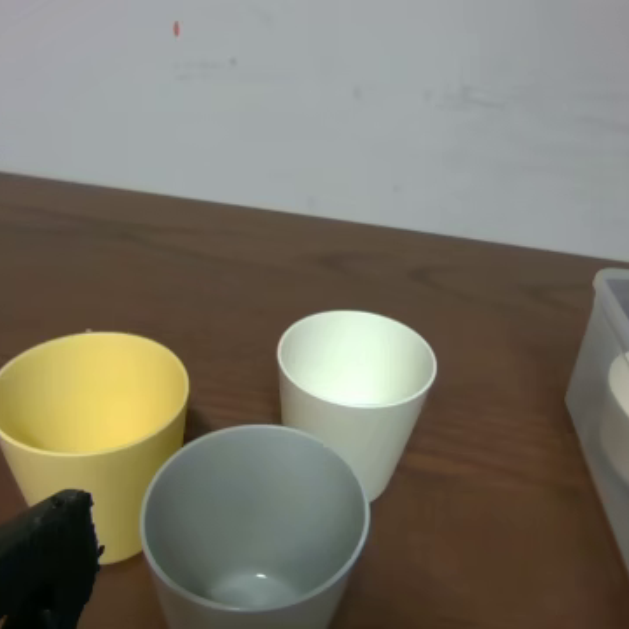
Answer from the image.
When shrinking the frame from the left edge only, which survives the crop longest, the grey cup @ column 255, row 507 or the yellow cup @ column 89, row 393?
the grey cup
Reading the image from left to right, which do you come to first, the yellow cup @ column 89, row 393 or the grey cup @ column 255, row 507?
the yellow cup
